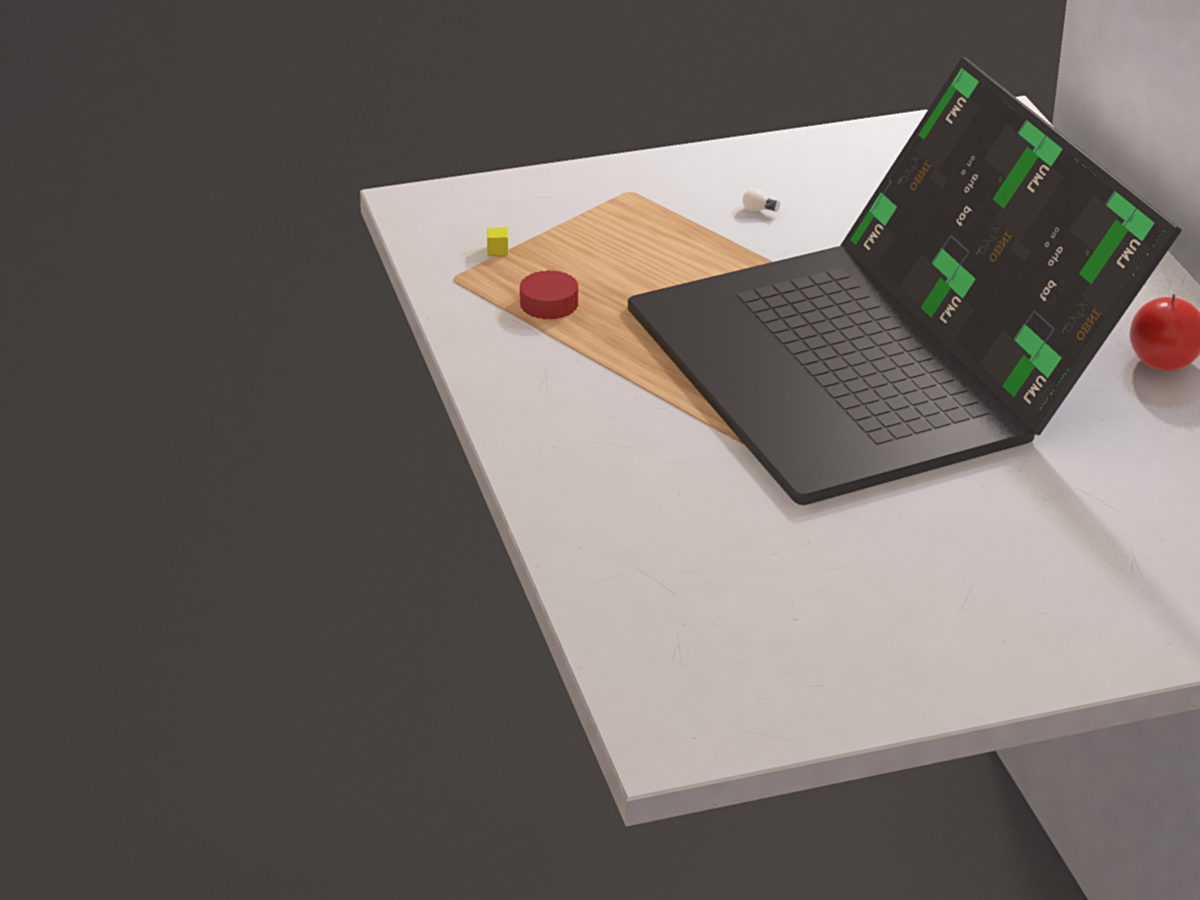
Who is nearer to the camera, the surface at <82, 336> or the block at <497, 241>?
The block at <497, 241>.
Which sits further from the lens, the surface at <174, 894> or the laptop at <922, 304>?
The surface at <174, 894>.
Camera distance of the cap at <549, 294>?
About 2.33 metres.
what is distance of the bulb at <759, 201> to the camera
About 2.48 metres.
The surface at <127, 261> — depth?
About 4.18 metres.
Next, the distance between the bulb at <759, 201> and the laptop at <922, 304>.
About 0.25 metres.
